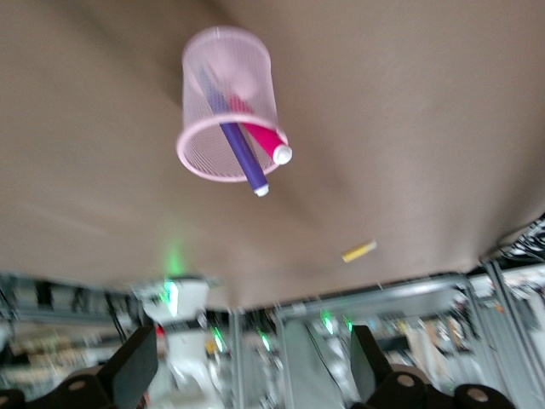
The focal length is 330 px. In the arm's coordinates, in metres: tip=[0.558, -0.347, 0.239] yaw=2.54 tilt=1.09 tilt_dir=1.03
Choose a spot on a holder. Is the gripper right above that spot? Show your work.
Holder: at (226, 112)
Going straight down, the gripper lands at: (221, 8)
Error right in the image ≈ -0.004 m
Error up in the image ≈ -0.010 m
Image right, in the arm's axes = (cos(yaw), sin(yaw)) = (cos(2.54), sin(2.54)) = (-0.824, 0.566)
Image up, in the arm's axes = (-sin(yaw), cos(yaw)) = (-0.566, -0.824)
Move = error right * image right + error up * image up = -0.004 * (-0.824, 0.566) + (-0.010) * (-0.566, -0.824) = (0.009, 0.006) m
Target = tip + move = (0.558, -0.347) + (0.009, 0.006) = (0.567, -0.341) m
Distance to move = sqrt(0.009^2 + 0.006^2) = 0.011 m
Lined up (within 0.02 m)? 0.011 < 0.02, so yes
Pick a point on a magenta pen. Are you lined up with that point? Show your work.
Magenta pen: at (263, 140)
Going straight down, the gripper lands at: (221, 8)
Error right in the image ≈ 0.020 m
Error up in the image ≈ -0.037 m
Image right, in the arm's axes = (cos(yaw), sin(yaw)) = (cos(2.54), sin(2.54)) = (-0.824, 0.566)
Image up, in the arm's axes = (-sin(yaw), cos(yaw)) = (-0.566, -0.824)
Move = error right * image right + error up * image up = 0.020 * (-0.824, 0.566) + (-0.037) * (-0.566, -0.824) = (0.004, 0.042) m
Target = tip + move = (0.558, -0.347) + (0.004, 0.042) = (0.562, -0.305) m
Distance to move = sqrt(0.004^2 + 0.042^2) = 0.042 m
Lined up (within 0.02 m)? 0.042 >= 0.02, so no
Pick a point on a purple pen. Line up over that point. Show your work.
Purple pen: at (234, 140)
Going straight down, the gripper lands at: (221, 8)
Error right in the image ≈ -0.003 m
Error up in the image ≈ -0.041 m
Image right, in the arm's axes = (cos(yaw), sin(yaw)) = (cos(2.54), sin(2.54)) = (-0.824, 0.566)
Image up, in the arm's axes = (-sin(yaw), cos(yaw)) = (-0.566, -0.824)
Move = error right * image right + error up * image up = -0.003 * (-0.824, 0.566) + (-0.041) * (-0.566, -0.824) = (0.026, 0.032) m
Target = tip + move = (0.558, -0.347) + (0.026, 0.032) = (0.584, -0.315) m
Distance to move = sqrt(0.026^2 + 0.032^2) = 0.041 m
Lined up before moving (within 0.02 m)? 0.041 >= 0.02, so no
